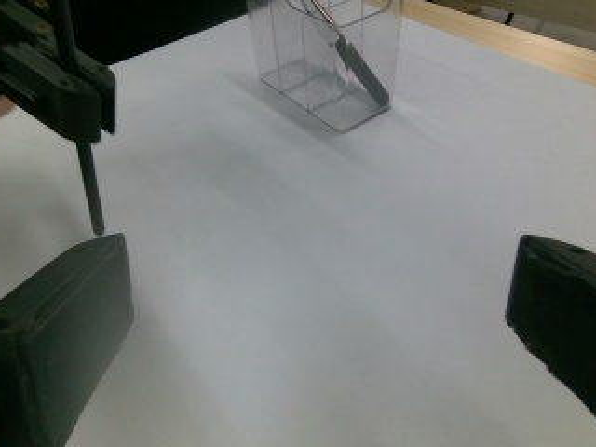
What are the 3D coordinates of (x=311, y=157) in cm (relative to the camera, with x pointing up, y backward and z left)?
(5.0, -30.9, -1.0)

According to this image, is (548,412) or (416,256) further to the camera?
(416,256)

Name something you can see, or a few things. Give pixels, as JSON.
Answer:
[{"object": "clear divided box", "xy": [325, 56]}]

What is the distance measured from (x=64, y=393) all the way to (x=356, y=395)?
154 mm

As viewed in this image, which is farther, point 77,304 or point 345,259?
point 345,259

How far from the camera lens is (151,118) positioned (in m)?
0.367

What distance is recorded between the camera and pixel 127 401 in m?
0.197

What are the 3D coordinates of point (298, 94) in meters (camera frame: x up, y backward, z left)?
(0.110, -0.344, -0.001)

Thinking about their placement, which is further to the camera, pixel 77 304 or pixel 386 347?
pixel 386 347

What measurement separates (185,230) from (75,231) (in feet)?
0.268

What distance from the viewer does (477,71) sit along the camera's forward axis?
0.368 metres

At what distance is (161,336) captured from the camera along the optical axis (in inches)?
8.65

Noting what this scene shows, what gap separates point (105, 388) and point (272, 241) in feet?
0.404

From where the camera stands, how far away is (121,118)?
372mm

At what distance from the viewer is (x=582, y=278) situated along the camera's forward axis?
0.073 metres

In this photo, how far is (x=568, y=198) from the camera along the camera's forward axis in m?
0.261

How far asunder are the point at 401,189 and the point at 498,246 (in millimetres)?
71

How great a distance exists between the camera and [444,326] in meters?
0.210
